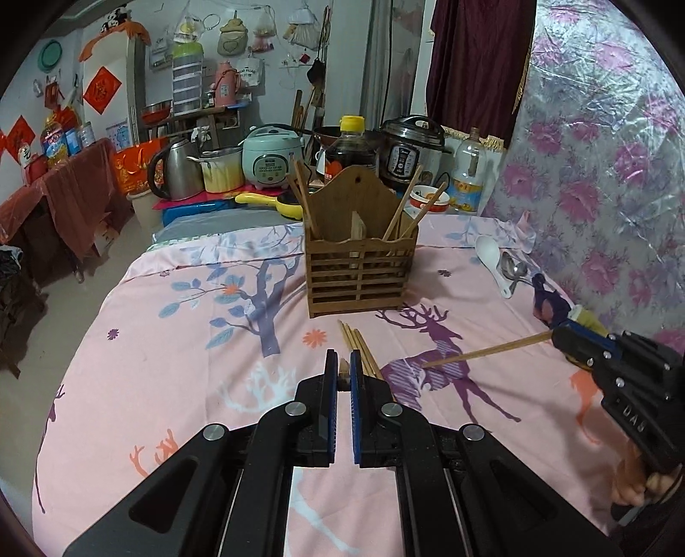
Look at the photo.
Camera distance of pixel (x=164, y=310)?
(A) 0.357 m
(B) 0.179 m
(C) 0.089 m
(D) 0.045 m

A

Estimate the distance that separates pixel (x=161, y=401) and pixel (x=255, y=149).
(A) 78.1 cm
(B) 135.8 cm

A

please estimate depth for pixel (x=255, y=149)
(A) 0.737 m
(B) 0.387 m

A

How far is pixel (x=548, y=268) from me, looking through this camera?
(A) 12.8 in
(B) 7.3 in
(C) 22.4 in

C

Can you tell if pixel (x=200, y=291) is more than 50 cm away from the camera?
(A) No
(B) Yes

A

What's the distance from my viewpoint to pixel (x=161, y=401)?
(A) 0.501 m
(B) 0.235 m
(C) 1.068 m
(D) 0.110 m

B

